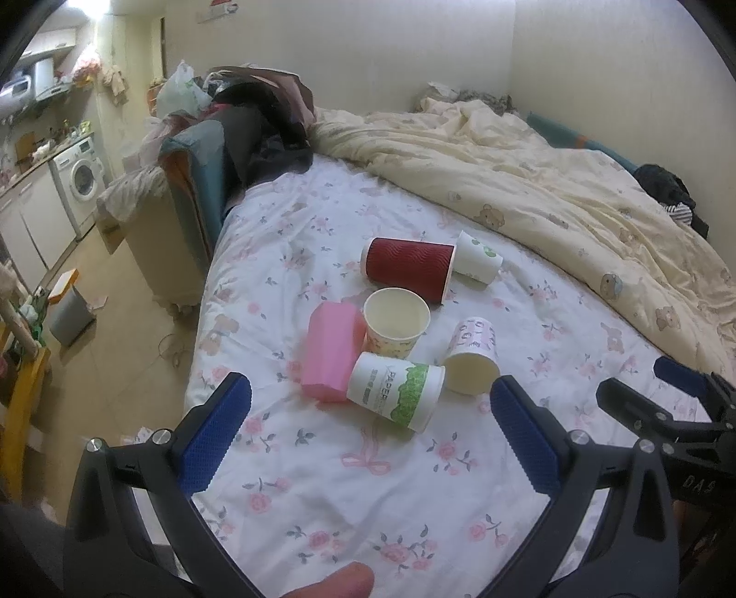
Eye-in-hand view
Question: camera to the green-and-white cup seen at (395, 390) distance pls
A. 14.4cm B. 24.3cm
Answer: B.

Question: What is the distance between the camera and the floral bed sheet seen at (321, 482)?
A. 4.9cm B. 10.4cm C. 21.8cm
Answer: C.

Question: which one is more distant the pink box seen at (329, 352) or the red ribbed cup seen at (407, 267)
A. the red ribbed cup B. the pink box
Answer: A.

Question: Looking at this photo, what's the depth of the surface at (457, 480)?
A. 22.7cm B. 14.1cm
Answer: A.

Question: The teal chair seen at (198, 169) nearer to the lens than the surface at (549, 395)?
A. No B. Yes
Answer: A.

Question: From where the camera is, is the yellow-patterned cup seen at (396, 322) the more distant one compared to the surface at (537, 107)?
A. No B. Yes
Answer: A.

